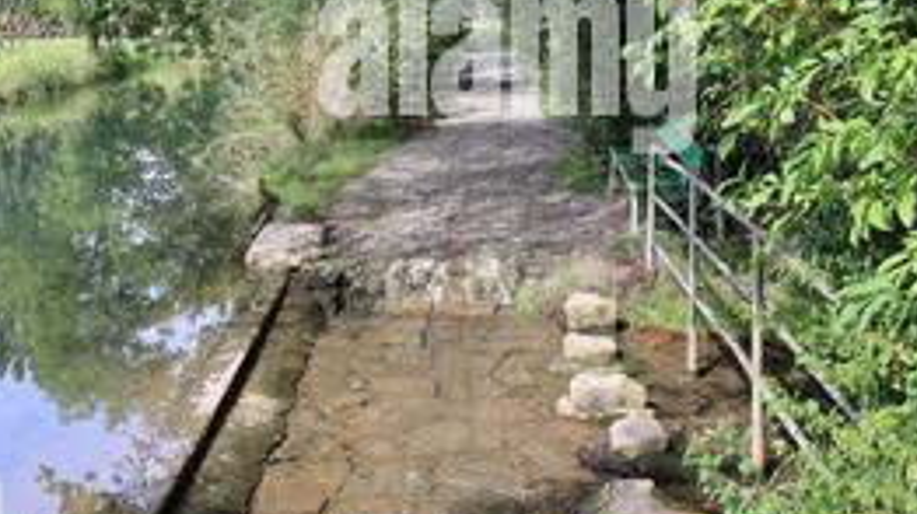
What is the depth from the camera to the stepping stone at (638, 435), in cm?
492.2
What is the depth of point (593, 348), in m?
6.18
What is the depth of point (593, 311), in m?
6.63
